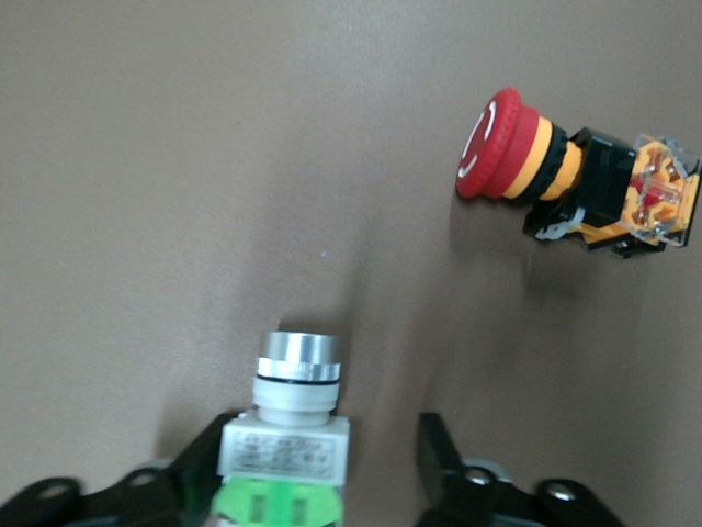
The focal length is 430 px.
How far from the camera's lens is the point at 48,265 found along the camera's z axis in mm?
157

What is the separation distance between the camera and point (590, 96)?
0.574 ft

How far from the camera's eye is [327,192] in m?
0.165

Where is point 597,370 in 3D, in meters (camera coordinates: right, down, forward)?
(0.090, 0.038, 0.157)

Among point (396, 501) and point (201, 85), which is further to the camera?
point (201, 85)

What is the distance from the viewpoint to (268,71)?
172 mm

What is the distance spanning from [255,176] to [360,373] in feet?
0.280

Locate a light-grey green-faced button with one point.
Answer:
[289,440]

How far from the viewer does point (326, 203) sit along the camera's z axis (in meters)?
0.164

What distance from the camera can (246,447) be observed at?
0.125 m

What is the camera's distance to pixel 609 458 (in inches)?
5.96

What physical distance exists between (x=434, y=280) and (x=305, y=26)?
11.8 cm

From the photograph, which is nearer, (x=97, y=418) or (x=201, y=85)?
(x=97, y=418)

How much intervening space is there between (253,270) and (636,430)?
152 millimetres

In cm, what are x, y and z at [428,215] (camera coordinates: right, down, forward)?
(2.9, -2.0, 16.5)

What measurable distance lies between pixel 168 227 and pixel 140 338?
1.66 inches

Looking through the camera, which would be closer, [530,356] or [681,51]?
[530,356]

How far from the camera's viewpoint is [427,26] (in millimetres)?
178
